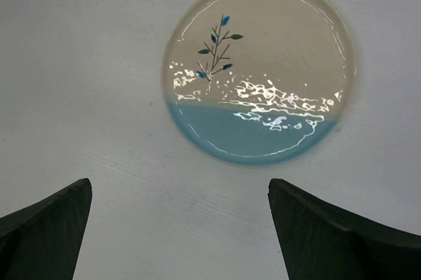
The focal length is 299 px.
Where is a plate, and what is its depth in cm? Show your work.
Location: (258, 70)
Endpoints: (191, 8), (326, 133)
Apparent size = sqrt((326 - 191)^2 + (133 - 8)^2) = 184 px
True size ≈ 20.8 cm
Depth = focal length * true size / apparent size = 299 * 20.8 / 184 = 33.8 cm
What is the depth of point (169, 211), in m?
0.357
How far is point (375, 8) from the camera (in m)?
0.305
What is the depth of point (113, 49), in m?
0.371
